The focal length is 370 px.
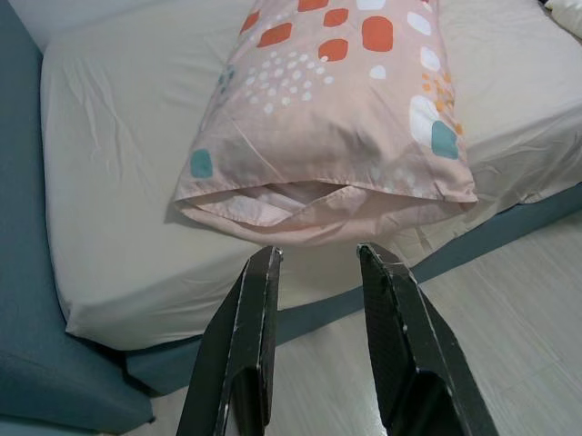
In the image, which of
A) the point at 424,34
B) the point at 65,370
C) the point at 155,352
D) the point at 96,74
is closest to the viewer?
the point at 65,370

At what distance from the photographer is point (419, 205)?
504 mm

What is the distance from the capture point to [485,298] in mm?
935

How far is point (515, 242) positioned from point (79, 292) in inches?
41.84

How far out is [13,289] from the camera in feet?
1.464

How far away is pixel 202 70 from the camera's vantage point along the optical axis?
81.9cm

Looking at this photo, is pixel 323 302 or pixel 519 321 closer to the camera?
pixel 323 302

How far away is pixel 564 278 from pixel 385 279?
3.710 ft

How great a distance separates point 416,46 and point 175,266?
48.3 cm

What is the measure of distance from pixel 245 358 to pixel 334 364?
0.846m

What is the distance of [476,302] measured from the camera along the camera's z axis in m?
0.930

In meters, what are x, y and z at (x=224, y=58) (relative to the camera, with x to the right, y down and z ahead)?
(-0.165, -0.360, 0.831)

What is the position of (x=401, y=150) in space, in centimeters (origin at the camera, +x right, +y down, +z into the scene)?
(13.8, -8.5, 47.5)

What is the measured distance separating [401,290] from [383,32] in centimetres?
55.4

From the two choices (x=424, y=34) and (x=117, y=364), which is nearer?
(x=424, y=34)

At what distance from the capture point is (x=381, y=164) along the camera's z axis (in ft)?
1.561

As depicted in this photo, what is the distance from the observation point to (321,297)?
2.283 ft

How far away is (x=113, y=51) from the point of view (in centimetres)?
88.1

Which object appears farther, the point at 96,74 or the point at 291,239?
the point at 96,74

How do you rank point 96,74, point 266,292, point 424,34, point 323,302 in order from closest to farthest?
point 266,292
point 424,34
point 323,302
point 96,74

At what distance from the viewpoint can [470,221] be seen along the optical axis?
76.6cm

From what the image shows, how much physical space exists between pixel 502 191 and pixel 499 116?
0.169 meters

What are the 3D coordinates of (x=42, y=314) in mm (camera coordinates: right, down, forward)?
(-346, 135, 491)
